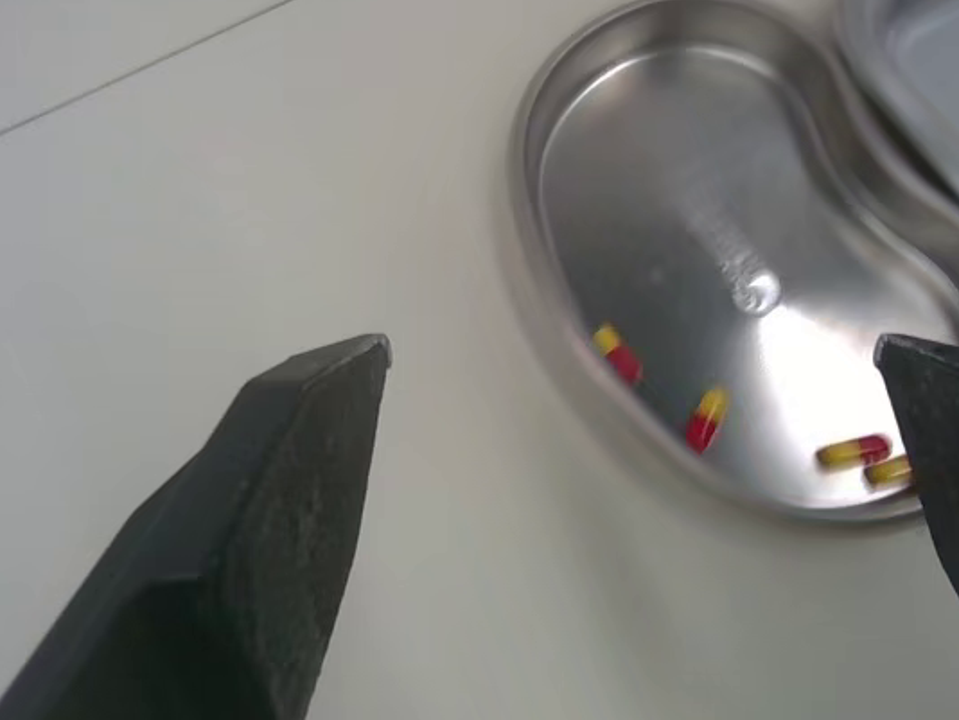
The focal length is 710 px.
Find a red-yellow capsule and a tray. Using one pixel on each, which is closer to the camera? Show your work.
Red-yellow capsule: at (868, 449), depth ~ 19.4 cm
Tray: at (717, 207), depth ~ 23.8 cm
Compare the depths: 19.4 < 23.8
Closer: red-yellow capsule
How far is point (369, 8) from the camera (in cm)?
28.1
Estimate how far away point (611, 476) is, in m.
0.204
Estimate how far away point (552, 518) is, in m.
0.199
